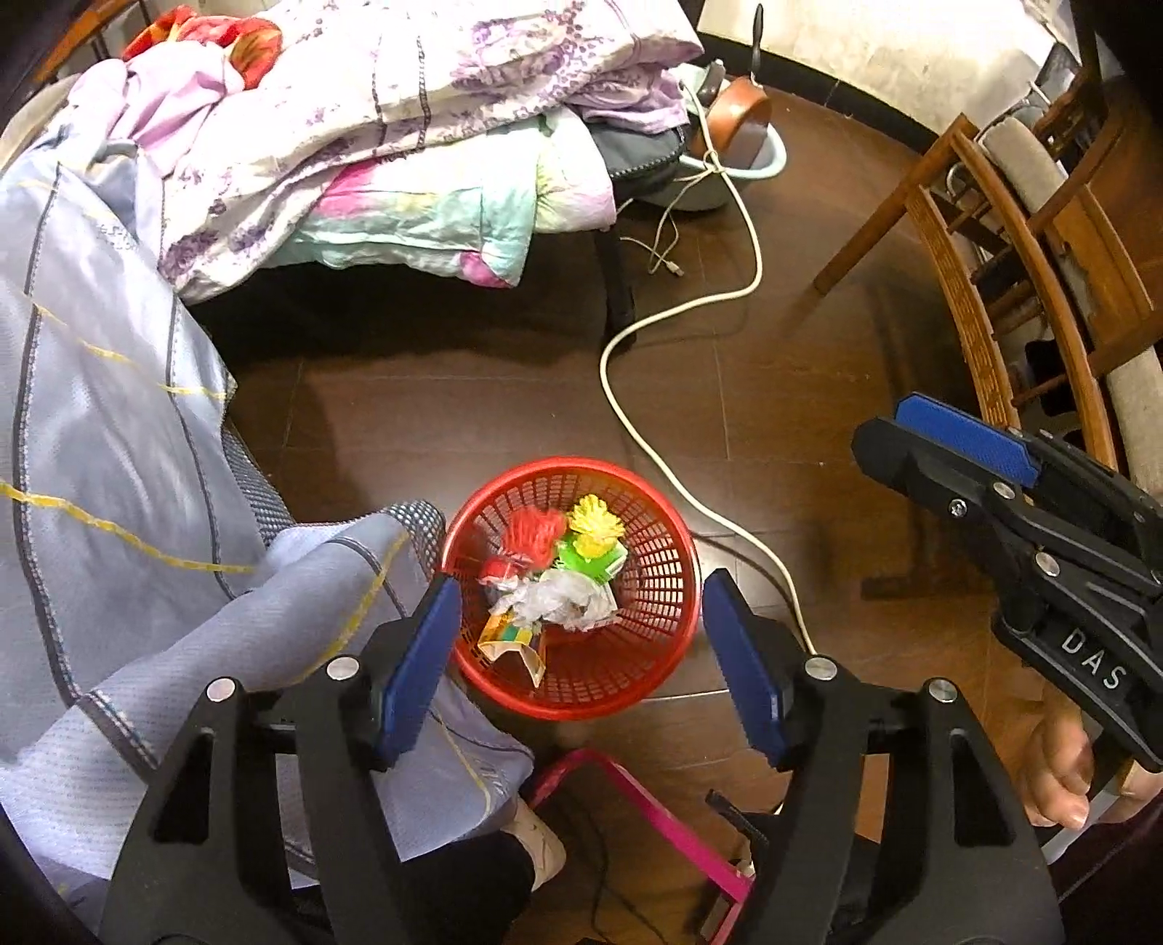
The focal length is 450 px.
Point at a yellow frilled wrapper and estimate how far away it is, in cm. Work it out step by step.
Location: (595, 526)
Edge pixels: (572, 509), (611, 548)
Size in pixels = √((611 - 572)² + (548 - 509)²) = 55 px
Physical size ≈ 5.0 cm
Depth = focal length × physical size / size in pixels = 450 × 5.0 / 55 = 40.9 cm
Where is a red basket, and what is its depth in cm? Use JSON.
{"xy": [600, 671], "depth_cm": 37.9}
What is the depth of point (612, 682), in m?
0.349
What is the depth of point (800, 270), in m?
0.680
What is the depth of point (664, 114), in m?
0.267
